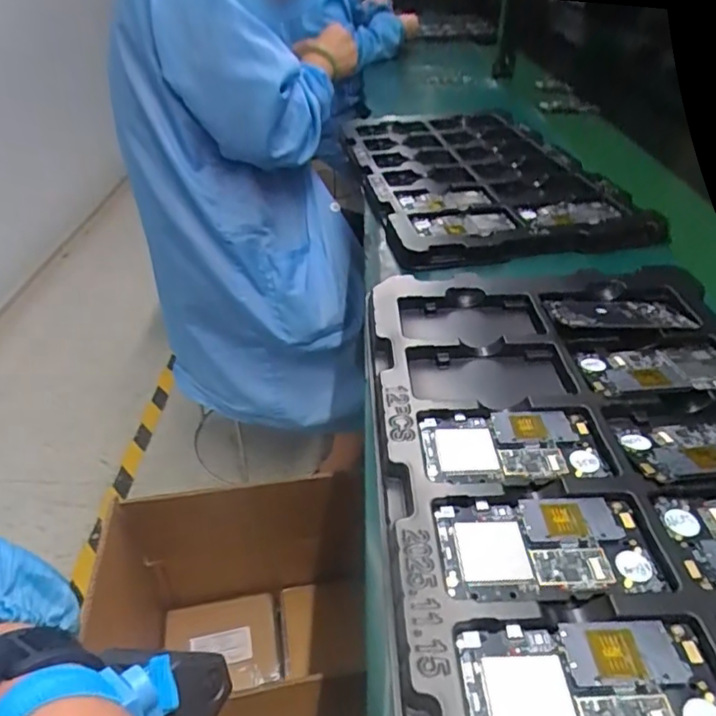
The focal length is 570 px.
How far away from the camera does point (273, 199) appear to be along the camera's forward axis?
1.05 meters

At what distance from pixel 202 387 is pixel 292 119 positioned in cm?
56.7

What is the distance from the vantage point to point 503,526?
0.36m

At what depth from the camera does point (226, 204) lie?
1.02m

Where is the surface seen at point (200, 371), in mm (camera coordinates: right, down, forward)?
(-329, 29, 1183)

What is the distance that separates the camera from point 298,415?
115.0cm

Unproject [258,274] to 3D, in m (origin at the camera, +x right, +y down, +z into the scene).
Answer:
(-0.174, -0.147, 0.993)

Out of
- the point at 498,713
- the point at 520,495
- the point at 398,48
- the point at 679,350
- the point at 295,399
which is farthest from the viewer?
the point at 398,48

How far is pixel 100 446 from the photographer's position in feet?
4.57

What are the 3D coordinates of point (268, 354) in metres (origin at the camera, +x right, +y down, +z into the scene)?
(-0.169, -0.007, 1.069)

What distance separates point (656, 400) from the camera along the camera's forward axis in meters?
0.45

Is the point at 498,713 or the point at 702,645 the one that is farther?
the point at 702,645

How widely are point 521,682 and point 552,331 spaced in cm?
32.0

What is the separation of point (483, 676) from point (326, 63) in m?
1.14

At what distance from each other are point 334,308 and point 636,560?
745mm

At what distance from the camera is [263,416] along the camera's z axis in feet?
3.83

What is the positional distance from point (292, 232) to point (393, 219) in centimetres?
34.1

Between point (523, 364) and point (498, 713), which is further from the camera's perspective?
point (523, 364)

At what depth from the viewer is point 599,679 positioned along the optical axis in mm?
289

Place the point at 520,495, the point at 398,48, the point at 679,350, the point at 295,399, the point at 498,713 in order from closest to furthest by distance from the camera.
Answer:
the point at 498,713 < the point at 520,495 < the point at 679,350 < the point at 295,399 < the point at 398,48

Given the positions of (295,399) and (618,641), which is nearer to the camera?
(618,641)

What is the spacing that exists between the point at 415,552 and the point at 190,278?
811mm

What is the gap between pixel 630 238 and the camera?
68.2cm
